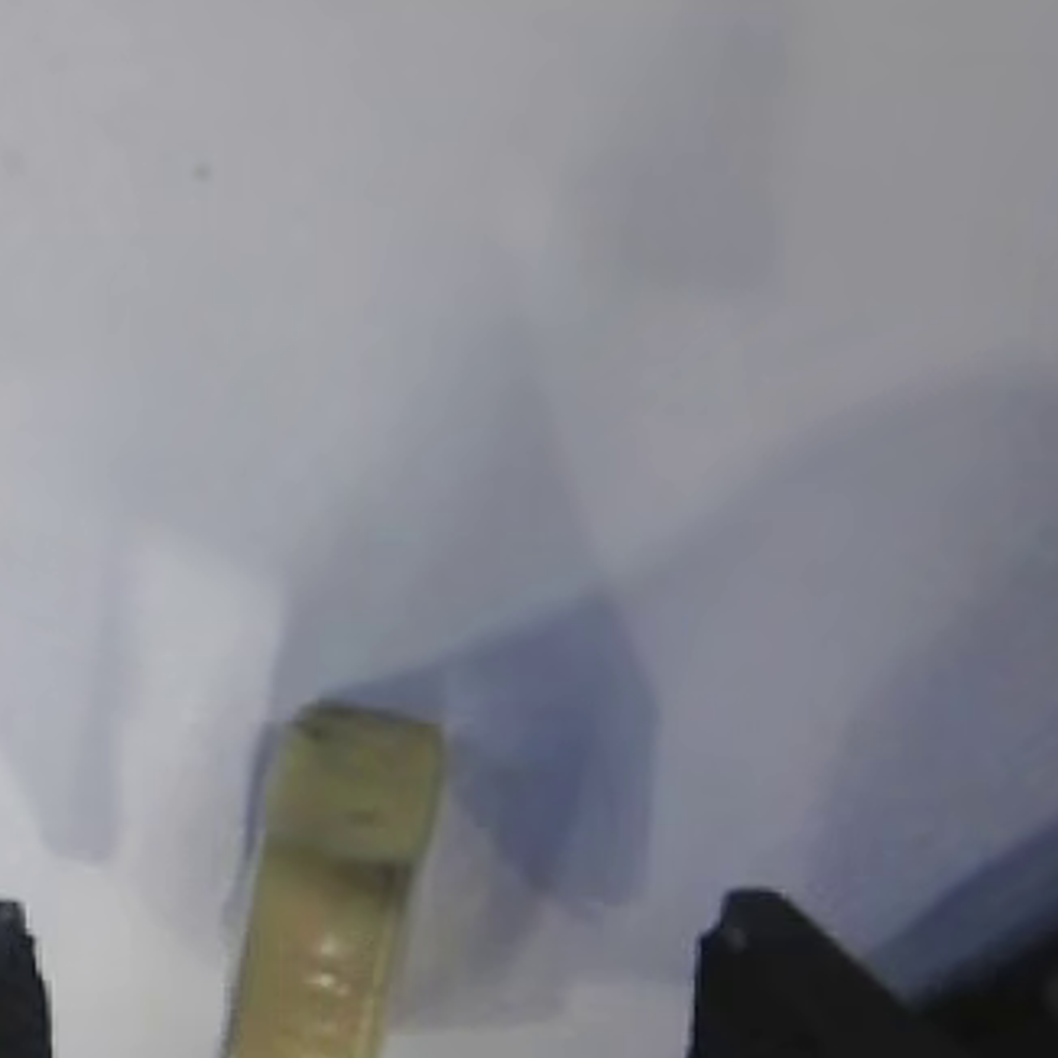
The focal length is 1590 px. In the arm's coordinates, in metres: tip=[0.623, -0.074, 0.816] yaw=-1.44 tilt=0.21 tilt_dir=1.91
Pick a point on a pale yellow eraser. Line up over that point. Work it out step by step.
Pale yellow eraser: pixel (326, 997)
Going straight down, the gripper lands at: (361, 942)
Offset right in the picture ≈ -0.002 m
Offset up in the picture ≈ -0.001 m
Picture right, in the arm's axes = (cos(yaw), sin(yaw)) = (cos(-1.44), sin(-1.44)) = (0.130, -0.991)
Picture up, in the arm's axes = (-sin(yaw), cos(yaw)) = (0.991, 0.130)
Move = offset right · picture right + offset up · picture up = -0.002 · (0.130, -0.991) + (-0.001) · (0.991, 0.130) = (-0.001, 0.002) m
New position = tip + move = (0.623, -0.074) + (-0.001, 0.002) = (0.622, -0.072) m
Distance to move = √((-0.001)² + 0.002²) = 0.002 m
Already lined up (within 0.02 m)? 0.002 < 0.02, so yes
